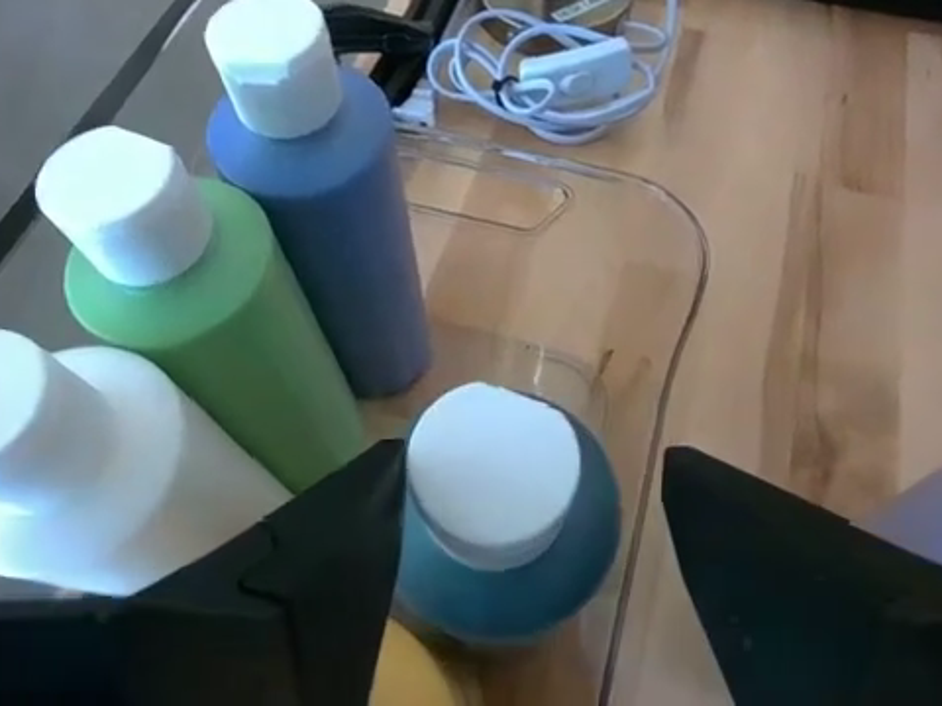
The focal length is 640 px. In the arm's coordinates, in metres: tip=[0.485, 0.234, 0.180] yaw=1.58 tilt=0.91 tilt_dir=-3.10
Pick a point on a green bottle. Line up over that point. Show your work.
Green bottle: at (183, 291)
Going straight down, the gripper lands at: (536, 470)
Offset right in the image ~ -0.077 m
Offset up in the image ~ 0.047 m
Image right, in the arm's axes = (cos(yaw), sin(yaw)) = (cos(1.58), sin(1.58)) = (-0.009, 1.000)
Image up, in the arm's axes = (-sin(yaw), cos(yaw)) = (-1.000, -0.009)
Move = offset right * image right + offset up * image up = -0.077 * (-0.009, 1.000) + 0.047 * (-1.000, -0.009) = (-0.046, -0.077) m
Goal = tip + move = (0.485, 0.234) + (-0.046, -0.077) = (0.439, 0.157) m
Length of the move = sqrt((-0.046)**2 + (-0.077)**2) = 0.090 m
Lined up before moving (within 0.02 m)? 0.090 >= 0.02, so no
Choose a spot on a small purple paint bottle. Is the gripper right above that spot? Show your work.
Small purple paint bottle: at (301, 128)
Going straight down, the gripper lands at: (536, 470)
Offset right in the image ~ -0.054 m
Offset up in the image ~ 0.090 m
Image right, in the arm's axes = (cos(yaw), sin(yaw)) = (cos(1.58), sin(1.58)) = (-0.009, 1.000)
Image up, in the arm's axes = (-sin(yaw), cos(yaw)) = (-1.000, -0.009)
Move = offset right * image right + offset up * image up = -0.054 * (-0.009, 1.000) + 0.090 * (-1.000, -0.009) = (-0.090, -0.055) m
Goal = tip + move = (0.485, 0.234) + (-0.090, -0.055) = (0.395, 0.179) m
Length of the move = sqrt((-0.090)**2 + (-0.055)**2) = 0.105 m
Lined up (within 0.02 m)? 0.105 >= 0.02, so no
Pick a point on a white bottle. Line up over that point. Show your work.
White bottle: at (95, 481)
Going straight down, the gripper lands at: (536, 470)
Offset right in the image ~ -0.085 m
Offset up in the image ~ 0.003 m
Image right, in the arm's axes = (cos(yaw), sin(yaw)) = (cos(1.58), sin(1.58)) = (-0.009, 1.000)
Image up, in the arm's axes = (-sin(yaw), cos(yaw)) = (-1.000, -0.009)
Move = offset right * image right + offset up * image up = -0.085 * (-0.009, 1.000) + 0.003 * (-1.000, -0.009) = (-0.002, -0.085) m
Goal = tip + move = (0.485, 0.234) + (-0.002, -0.085) = (0.483, 0.149) m
Length of the move = sqrt((-0.002)**2 + (-0.085)**2) = 0.085 m
Lined up before moving (within 0.02 m)? 0.085 >= 0.02, so no
